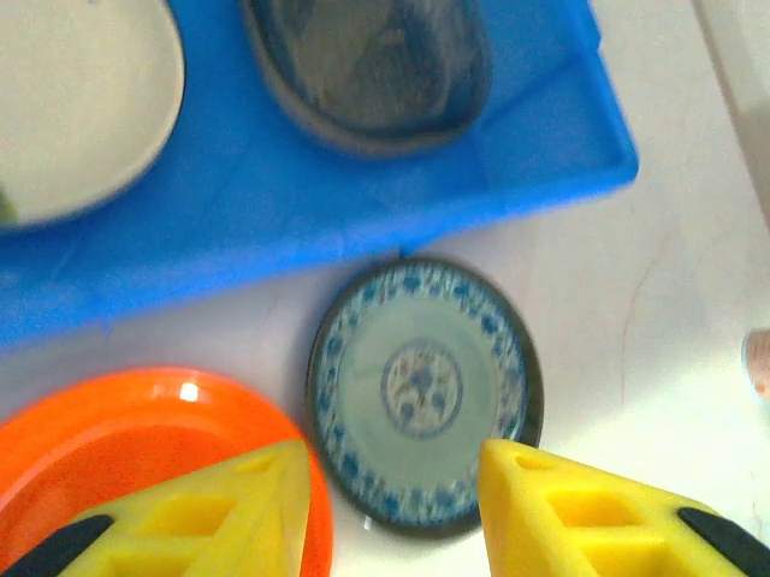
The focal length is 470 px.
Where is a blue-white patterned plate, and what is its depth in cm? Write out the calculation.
Location: (424, 372)
Edge pixels: (347, 494), (496, 291)
Size in the image = sqrt((496 - 347)**2 + (494 - 291)**2) = 252 px
Actual size ~ 14.4 cm
Depth = focal length * actual size / size in the image = 470 * 14.4 / 252 = 26.9 cm
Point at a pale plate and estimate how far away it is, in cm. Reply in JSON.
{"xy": [92, 69], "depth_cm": 20.2}
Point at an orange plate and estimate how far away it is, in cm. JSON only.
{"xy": [126, 432], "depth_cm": 19.0}
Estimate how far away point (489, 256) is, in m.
0.313
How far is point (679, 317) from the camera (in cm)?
40.2
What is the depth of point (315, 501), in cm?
21.4
